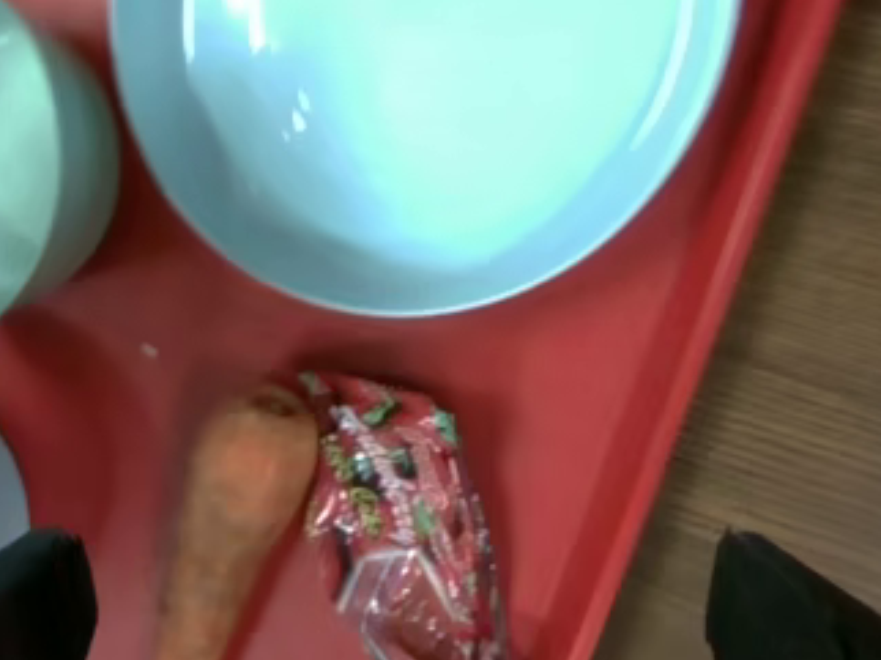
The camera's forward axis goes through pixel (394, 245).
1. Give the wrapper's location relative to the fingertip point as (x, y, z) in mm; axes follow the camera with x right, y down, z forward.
3, 57, 171
